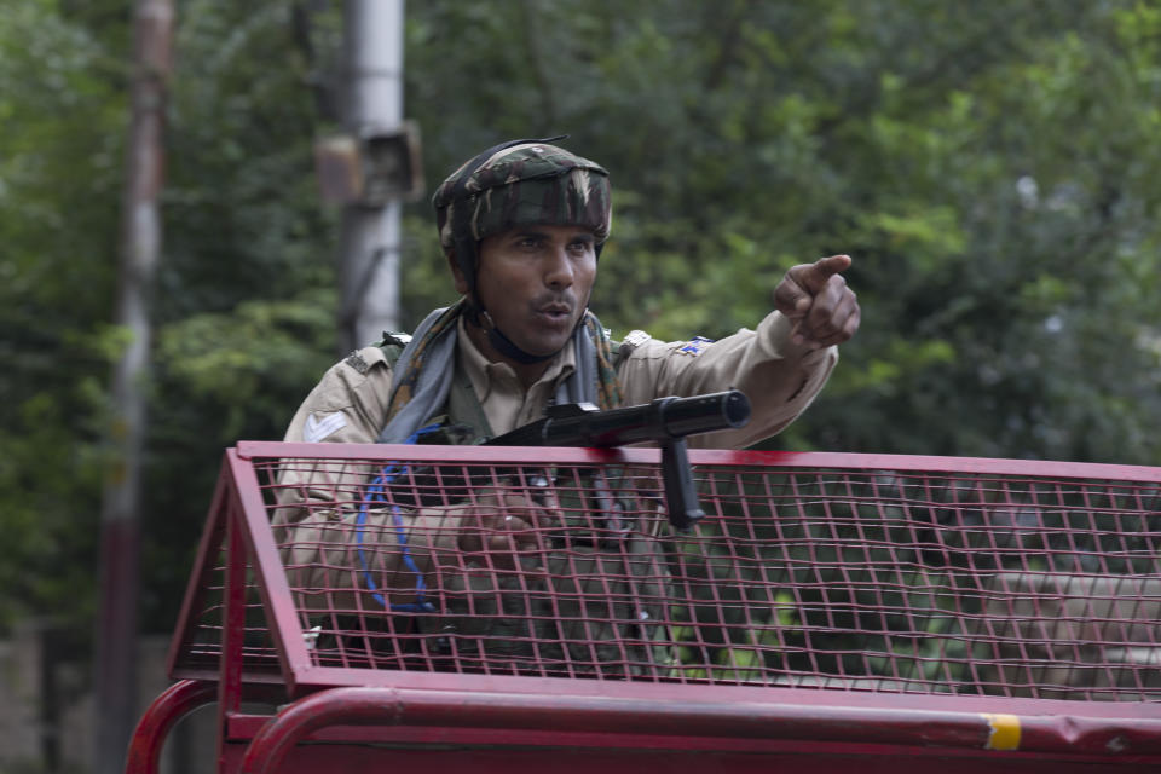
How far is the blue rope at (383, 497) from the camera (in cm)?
478.1
